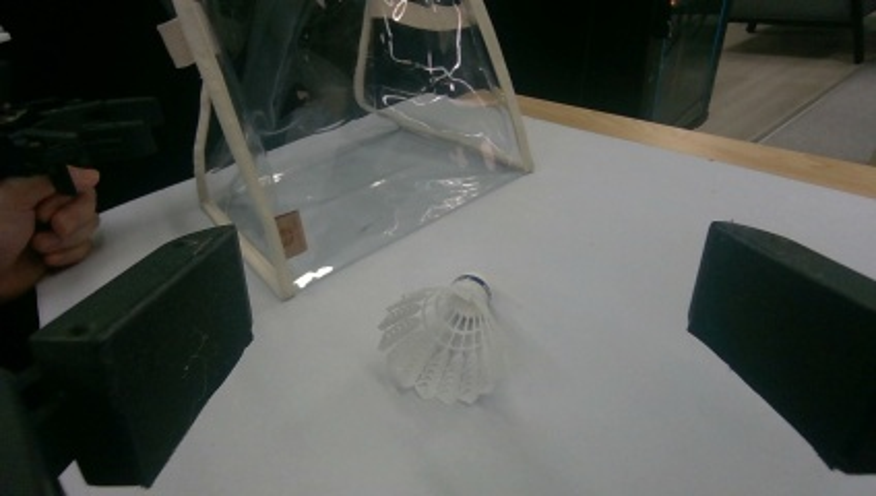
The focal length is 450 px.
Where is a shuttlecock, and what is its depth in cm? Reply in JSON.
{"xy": [445, 346], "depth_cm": 25.9}
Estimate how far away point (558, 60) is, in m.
1.405
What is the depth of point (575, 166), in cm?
41.6
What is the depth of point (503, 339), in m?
0.259
